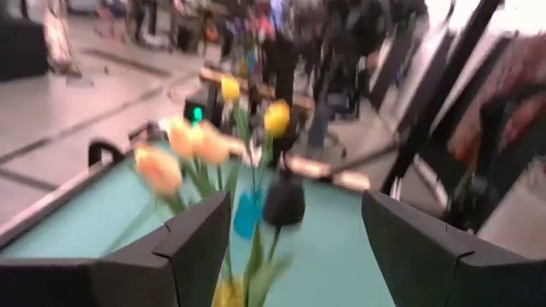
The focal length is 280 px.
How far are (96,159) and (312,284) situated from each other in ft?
2.027

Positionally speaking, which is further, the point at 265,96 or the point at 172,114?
the point at 172,114

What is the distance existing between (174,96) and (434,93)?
3.493 m

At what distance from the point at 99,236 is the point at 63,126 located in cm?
243.2

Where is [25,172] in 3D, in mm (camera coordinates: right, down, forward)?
(-1635, 111, 1792)

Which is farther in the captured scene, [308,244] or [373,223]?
[308,244]

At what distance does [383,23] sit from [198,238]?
1.478ft

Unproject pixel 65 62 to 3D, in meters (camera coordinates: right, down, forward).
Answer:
(-2.581, -1.148, 3.370)

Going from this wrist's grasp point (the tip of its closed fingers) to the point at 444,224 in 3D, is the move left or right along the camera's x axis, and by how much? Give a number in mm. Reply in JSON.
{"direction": "right", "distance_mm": 37}

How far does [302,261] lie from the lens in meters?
0.585

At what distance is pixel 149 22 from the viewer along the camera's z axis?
515.4cm

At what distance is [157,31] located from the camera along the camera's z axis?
5.268 metres

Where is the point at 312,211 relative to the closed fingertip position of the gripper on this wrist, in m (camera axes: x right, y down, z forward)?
(0.092, 0.132, 0.637)

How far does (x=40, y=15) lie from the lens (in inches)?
143.94

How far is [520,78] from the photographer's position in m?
2.324

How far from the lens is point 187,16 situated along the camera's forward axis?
17.307 feet

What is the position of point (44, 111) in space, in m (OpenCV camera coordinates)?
(-2.114, -0.409, 2.514)

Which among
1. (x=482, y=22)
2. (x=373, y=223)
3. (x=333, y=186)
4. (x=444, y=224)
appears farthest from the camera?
(x=333, y=186)

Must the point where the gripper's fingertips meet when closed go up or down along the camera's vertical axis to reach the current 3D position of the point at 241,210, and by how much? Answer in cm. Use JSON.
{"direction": "down", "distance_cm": 9.8}

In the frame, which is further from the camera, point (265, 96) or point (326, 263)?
point (265, 96)

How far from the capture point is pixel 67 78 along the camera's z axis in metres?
3.285

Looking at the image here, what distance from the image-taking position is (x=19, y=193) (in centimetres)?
163.3

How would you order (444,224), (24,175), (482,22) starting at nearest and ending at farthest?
(444,224), (482,22), (24,175)

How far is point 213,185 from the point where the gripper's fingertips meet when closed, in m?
0.227

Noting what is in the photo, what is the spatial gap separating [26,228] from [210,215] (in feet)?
1.887

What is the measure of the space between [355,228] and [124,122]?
8.752 ft

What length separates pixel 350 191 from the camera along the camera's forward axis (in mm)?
878
